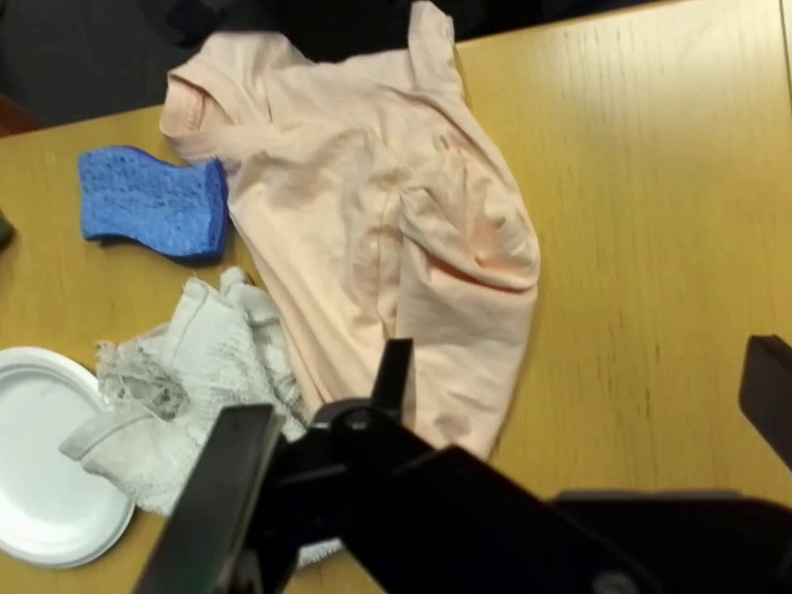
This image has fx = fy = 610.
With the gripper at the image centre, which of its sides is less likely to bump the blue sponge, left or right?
Right.
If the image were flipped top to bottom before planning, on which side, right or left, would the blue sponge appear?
Left.
